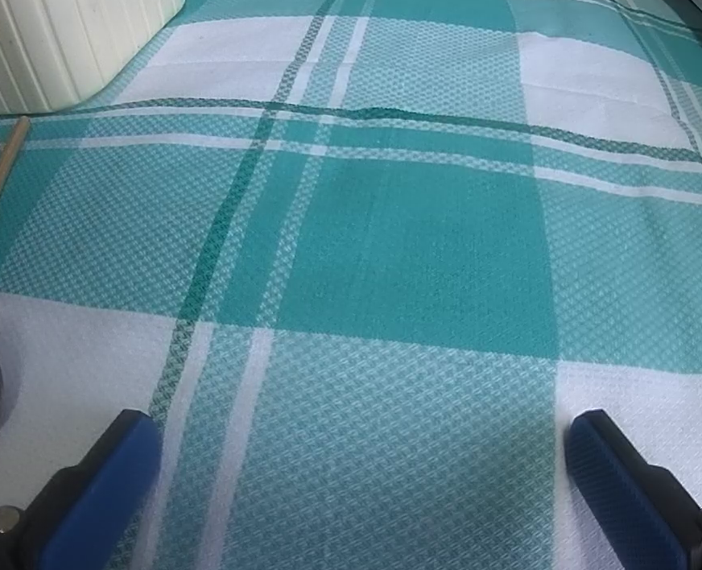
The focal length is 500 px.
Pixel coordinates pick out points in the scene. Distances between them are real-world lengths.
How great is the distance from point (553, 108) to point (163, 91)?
0.544ft

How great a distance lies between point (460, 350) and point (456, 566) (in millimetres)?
54

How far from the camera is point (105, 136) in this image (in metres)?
0.177

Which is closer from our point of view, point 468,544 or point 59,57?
point 468,544

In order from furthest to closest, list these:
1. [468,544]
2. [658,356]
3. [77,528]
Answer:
[658,356] > [468,544] > [77,528]

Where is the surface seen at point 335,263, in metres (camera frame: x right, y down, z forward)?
(-0.004, -0.006, 0.139)

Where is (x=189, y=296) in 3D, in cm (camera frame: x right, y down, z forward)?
(-4.5, 0.3, 13.4)

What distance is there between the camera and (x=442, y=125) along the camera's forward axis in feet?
0.570

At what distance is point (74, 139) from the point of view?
178mm

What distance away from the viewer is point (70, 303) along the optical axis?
13.3cm

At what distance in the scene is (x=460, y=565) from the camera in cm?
9.3

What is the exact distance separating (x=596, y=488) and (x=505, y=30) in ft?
0.712

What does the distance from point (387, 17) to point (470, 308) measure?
0.172m

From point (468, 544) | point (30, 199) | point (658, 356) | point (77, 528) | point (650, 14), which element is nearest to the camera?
point (77, 528)

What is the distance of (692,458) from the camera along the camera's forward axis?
0.101 m

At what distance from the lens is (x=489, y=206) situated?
0.492ft

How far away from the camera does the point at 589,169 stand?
161 mm

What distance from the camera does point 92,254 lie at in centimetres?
14.4

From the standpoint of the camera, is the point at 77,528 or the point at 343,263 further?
the point at 343,263

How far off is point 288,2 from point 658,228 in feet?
0.716

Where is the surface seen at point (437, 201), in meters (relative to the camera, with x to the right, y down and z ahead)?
(0.027, -0.026, 0.152)

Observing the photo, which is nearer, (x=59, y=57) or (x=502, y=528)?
(x=502, y=528)

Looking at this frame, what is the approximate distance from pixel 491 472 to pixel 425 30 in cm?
20.2
